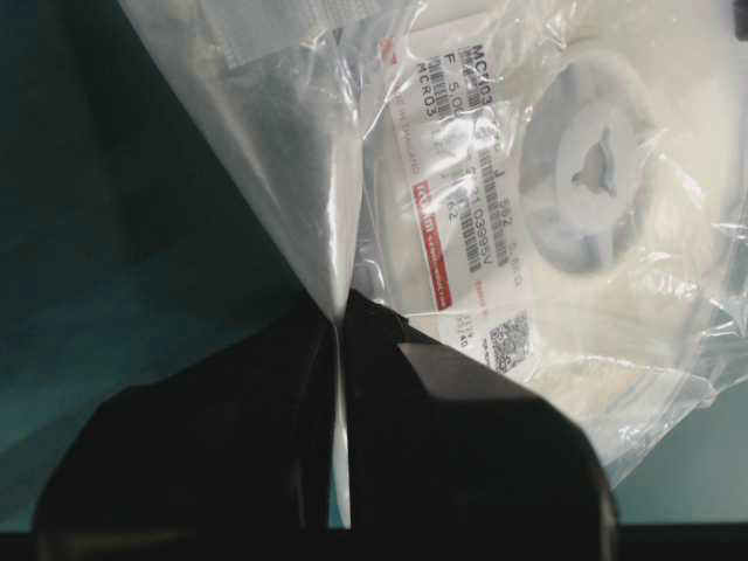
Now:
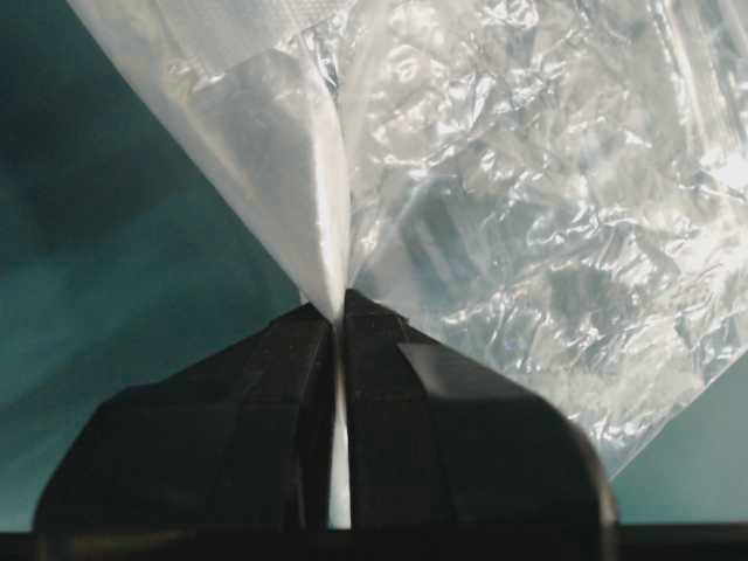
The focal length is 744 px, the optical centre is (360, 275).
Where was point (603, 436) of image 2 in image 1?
[608, 446]
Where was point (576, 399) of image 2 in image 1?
[591, 406]
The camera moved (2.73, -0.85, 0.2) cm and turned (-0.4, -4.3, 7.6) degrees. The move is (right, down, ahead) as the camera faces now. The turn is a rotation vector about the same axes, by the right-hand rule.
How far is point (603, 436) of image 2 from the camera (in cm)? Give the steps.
In image 1: (608, 446)
Lens distortion: small
Without the rotation = (608, 446) rotated by (0.4, 4.3, -7.6) degrees = (692, 407)
Parallax in x = 692 - 603 = 89 px
Pixels from centre = 692 - 360 = 332 px
Depth = (focal length * move right - pixels from centre * move ahead) / parallax = (744 * 2.73 - 332 * 0.2) / 89 = (2031.12 - 66.4) / 89 = 1964.72 / 89 = 22.1 cm
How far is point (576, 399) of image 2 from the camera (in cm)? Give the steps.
In image 1: (591, 406)
Lens distortion: small
Without the rotation = (591, 406) rotated by (0.4, 4.3, -7.6) degrees = (669, 368)
Parallax in x = 669 - 576 = 93 px
Pixels from centre = 669 - 360 = 309 px
Depth = (focal length * move right - pixels from centre * move ahead) / parallax = (744 * 2.73 - 309 * 0.2) / 93 = (2031.12 - 61.8) / 93 = 1969.32 / 93 = 21.2 cm
